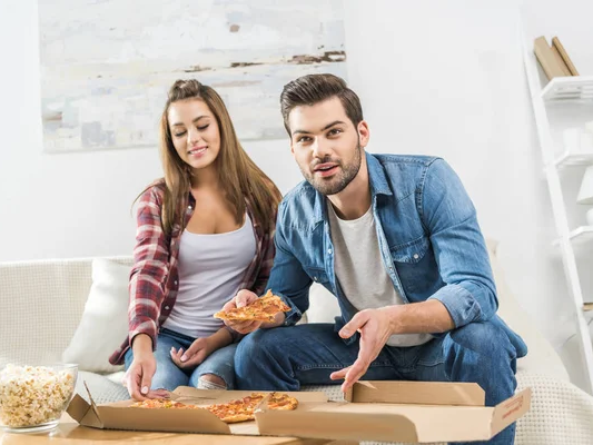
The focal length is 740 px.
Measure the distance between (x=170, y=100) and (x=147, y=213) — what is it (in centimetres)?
34

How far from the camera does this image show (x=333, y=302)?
2.31 meters

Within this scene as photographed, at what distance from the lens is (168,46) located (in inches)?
114

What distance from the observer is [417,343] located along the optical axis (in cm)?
170

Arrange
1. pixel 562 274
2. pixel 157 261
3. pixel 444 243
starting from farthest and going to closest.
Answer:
pixel 562 274 > pixel 157 261 > pixel 444 243

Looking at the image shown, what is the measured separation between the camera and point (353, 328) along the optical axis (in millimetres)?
1280

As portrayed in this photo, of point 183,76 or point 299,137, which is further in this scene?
point 183,76

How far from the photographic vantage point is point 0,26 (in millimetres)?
2974

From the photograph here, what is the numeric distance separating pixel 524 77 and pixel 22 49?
77.7 inches

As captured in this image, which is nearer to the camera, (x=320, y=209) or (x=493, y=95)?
(x=320, y=209)

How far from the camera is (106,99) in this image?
289 centimetres

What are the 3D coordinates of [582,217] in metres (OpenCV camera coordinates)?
(1.06, -0.02, 2.77)

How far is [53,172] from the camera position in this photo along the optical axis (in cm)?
291

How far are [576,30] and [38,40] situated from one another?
82.5 inches

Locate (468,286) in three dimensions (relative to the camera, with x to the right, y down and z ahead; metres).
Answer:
(0.35, 0.13, 1.49)

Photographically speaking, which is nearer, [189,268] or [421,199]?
[421,199]

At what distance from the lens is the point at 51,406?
1268 mm

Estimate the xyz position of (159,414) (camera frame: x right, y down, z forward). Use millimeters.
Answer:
(-218, 305, 1172)

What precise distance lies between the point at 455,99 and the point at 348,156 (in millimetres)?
1262

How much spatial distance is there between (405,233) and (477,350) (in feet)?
1.11

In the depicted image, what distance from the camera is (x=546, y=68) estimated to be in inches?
106

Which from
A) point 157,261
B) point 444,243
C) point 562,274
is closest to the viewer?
point 444,243

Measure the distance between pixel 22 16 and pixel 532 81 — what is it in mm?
2011
